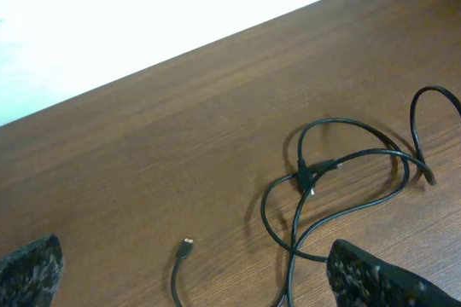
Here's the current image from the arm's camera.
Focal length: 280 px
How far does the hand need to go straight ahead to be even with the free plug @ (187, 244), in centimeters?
20.6 cm
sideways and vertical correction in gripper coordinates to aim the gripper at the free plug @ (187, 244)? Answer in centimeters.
1.7 cm to the left, 19.6 cm down
